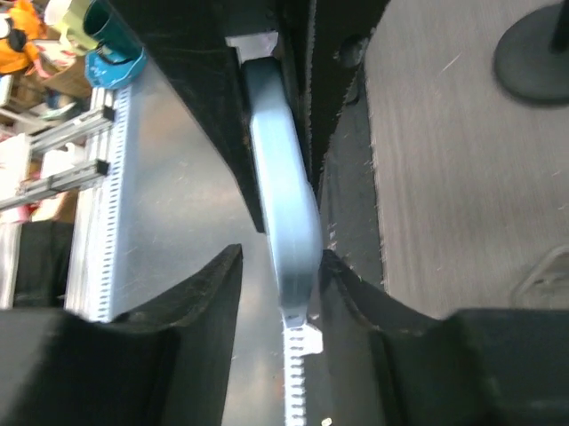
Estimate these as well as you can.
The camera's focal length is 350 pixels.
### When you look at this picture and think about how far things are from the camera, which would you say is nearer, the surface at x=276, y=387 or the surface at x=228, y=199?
the surface at x=276, y=387

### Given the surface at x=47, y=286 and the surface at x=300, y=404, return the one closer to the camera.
the surface at x=300, y=404

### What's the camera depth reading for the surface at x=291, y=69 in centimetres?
about 9.7 cm

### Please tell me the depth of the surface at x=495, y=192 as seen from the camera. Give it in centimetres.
about 35.5 cm

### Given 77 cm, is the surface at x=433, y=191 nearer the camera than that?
yes

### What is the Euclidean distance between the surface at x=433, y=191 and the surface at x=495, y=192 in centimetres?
about 6.0 cm

